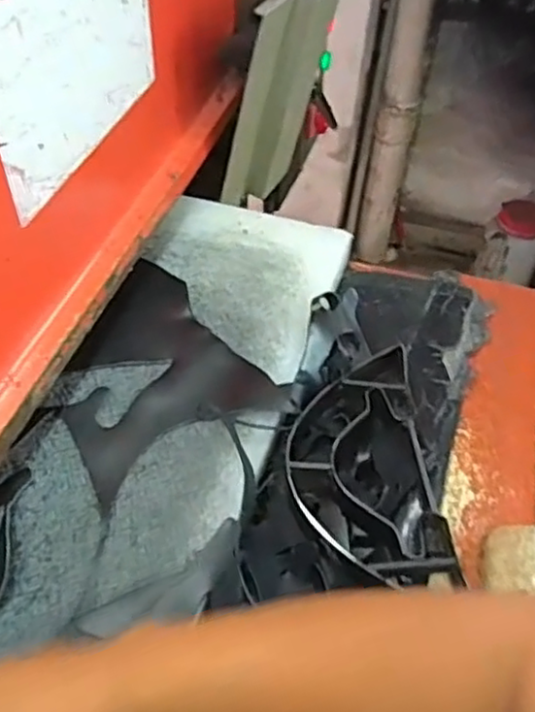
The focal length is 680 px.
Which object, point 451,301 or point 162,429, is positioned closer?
point 162,429

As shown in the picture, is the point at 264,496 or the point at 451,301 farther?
the point at 451,301

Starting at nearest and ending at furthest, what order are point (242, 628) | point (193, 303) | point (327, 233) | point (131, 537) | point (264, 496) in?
point (242, 628)
point (131, 537)
point (264, 496)
point (193, 303)
point (327, 233)

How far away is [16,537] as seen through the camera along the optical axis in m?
0.51

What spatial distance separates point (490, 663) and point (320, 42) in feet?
2.38

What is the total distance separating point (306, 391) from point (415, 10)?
1461mm

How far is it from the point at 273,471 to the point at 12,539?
215mm

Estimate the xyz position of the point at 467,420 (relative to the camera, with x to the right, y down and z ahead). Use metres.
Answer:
(0.179, 0.057, 0.630)

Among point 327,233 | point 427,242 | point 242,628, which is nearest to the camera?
point 242,628

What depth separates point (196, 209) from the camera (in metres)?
0.79

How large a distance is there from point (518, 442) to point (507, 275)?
162.8 cm

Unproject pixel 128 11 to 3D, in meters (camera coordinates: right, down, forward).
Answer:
(-0.119, -0.296, 0.554)

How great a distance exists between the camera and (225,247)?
742mm

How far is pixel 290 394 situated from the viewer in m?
0.61

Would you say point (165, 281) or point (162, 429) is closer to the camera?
point (162, 429)

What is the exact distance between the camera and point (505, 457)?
1.995ft

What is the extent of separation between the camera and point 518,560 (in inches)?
20.06

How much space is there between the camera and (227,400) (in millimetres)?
604

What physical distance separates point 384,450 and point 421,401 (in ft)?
0.25

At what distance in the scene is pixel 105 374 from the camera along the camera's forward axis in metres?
0.62

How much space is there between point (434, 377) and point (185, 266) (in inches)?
10.99

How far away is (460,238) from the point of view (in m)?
2.27

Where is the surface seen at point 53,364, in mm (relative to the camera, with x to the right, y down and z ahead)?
(-175, 6, 546)
